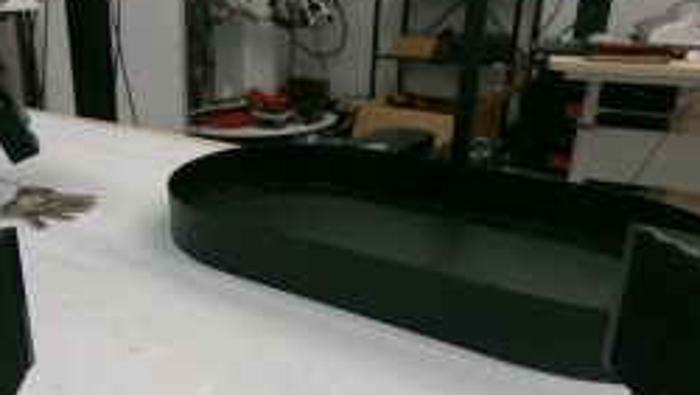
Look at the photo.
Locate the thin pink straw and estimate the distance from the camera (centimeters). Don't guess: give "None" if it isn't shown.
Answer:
None
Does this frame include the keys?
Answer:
Yep
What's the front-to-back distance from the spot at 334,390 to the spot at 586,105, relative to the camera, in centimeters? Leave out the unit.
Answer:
155
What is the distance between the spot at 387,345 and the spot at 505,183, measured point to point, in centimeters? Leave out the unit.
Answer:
17
